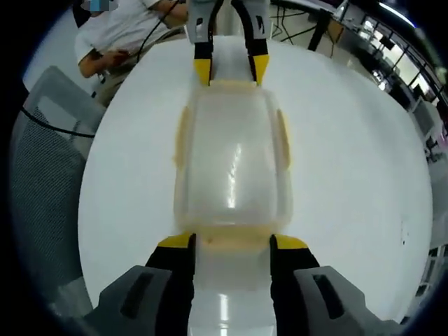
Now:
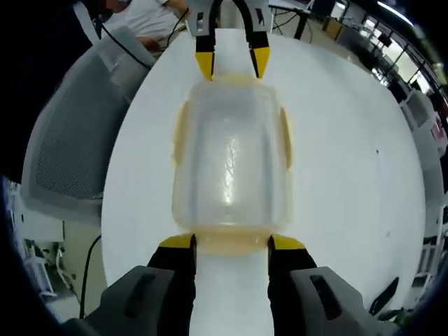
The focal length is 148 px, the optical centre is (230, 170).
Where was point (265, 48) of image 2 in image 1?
moved
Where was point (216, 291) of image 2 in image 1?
out of view
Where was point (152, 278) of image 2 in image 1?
on the gripper
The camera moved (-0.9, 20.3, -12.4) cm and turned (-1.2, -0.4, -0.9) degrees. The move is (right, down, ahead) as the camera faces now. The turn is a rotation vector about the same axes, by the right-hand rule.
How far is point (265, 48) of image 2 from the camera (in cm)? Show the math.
Match in image 1: it moved, so can't triangulate
Estimated depth ≈ 13.2 cm
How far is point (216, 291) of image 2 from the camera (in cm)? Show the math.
Match in image 1: out of view, so can't triangulate
Estimated depth ≈ 15.5 cm
